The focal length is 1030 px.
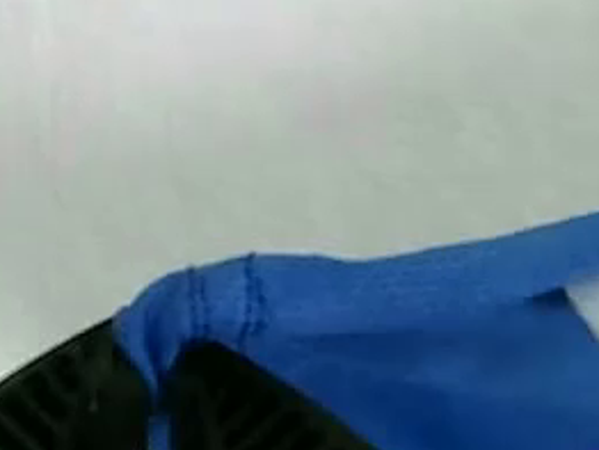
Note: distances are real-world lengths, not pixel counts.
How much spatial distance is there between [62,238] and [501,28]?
118 mm

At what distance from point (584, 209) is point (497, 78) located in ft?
0.120

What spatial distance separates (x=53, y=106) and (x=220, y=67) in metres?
0.043

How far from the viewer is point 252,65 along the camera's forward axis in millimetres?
254

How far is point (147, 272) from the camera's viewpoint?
0.248 metres

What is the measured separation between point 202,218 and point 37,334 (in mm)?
49

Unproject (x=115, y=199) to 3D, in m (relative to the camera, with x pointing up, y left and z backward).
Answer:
(0.006, 0.045, -0.251)

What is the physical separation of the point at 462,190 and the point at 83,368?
14.4 centimetres

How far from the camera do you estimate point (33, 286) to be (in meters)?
0.249

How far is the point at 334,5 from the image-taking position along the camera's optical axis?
0.838ft

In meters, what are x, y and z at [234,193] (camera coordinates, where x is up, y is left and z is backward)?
(0.008, 0.016, -0.250)

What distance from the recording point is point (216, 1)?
0.258 metres

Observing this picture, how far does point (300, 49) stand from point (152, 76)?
0.038 metres

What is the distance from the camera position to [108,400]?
11.9 cm

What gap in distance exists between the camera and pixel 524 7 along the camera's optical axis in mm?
253

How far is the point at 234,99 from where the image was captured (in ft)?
0.831

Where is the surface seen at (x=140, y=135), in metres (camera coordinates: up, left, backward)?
(0.022, 0.039, -0.253)

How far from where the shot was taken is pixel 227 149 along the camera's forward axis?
0.252 meters
